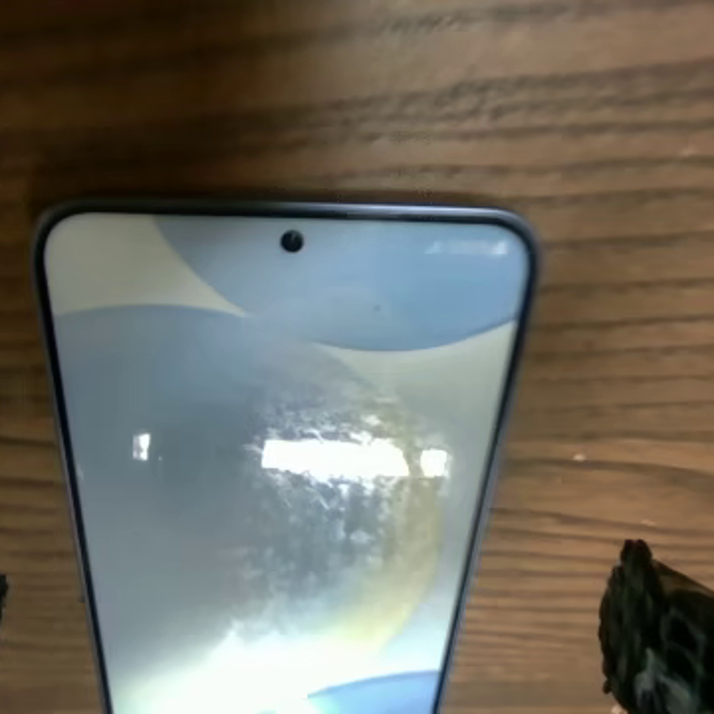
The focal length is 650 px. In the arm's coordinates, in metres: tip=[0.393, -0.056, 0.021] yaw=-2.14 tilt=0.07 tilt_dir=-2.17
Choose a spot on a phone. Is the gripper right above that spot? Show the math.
Phone: at (282, 336)
Where the gripper would land: (295, 491)
Gap right in the picture ≈ -0.002 m
Gap up in the picture ≈ 0.031 m
Picture right, in the arm's axes = (cos(yaw), sin(yaw)) = (cos(-2.14), sin(-2.14)) = (-0.539, -0.842)
Picture up, in the arm's axes = (-sin(yaw), cos(yaw)) = (0.842, -0.539)
Move = gap right × picture right + gap up × picture up = -0.002 × (-0.539, -0.842) + 0.031 × (0.842, -0.539) = (0.027, -0.015) m
Goal = tip + move = (0.393, -0.056) + (0.027, -0.015) = (0.420, -0.071) m
Length of the move = √(0.027² + (-0.015)²) = 0.031 m
Lined up (within 0.02 m)? 0.031 ≥ 0.02, so no
